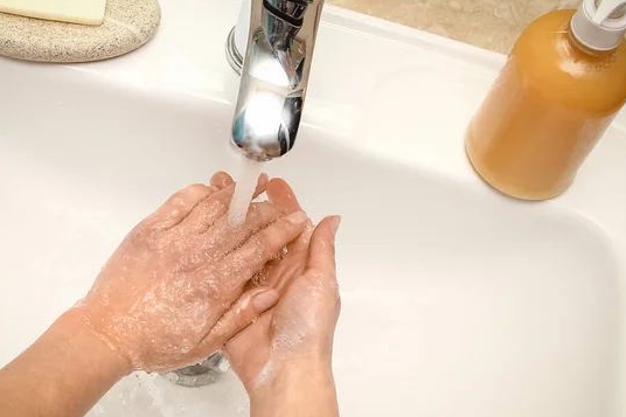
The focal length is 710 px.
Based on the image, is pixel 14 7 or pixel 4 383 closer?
pixel 4 383

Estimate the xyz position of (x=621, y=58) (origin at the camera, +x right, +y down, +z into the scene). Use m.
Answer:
(0.21, -0.10, 0.49)

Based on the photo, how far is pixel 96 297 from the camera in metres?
0.53

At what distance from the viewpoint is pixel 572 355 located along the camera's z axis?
1.83 feet

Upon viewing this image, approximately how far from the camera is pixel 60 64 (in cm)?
57

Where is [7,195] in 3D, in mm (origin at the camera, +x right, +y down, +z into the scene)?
(-274, -12, 634)

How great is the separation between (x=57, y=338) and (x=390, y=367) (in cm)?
28

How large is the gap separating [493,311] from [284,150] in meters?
0.29

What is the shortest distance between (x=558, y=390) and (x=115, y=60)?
1.44ft

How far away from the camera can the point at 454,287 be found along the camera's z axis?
64cm

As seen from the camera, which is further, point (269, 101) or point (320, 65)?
point (320, 65)

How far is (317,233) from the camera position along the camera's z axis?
550 millimetres

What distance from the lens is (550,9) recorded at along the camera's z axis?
0.64 m

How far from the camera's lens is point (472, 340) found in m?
0.61

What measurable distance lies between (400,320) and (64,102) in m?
0.35

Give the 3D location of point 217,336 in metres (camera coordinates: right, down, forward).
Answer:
(-0.07, 0.10, 0.54)

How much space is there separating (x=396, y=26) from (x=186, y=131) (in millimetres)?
208

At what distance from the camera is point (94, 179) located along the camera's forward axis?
25.5 inches

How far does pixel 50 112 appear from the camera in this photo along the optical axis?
1.98 feet

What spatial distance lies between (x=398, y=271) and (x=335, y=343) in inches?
3.4

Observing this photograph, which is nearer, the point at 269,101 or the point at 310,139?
the point at 269,101
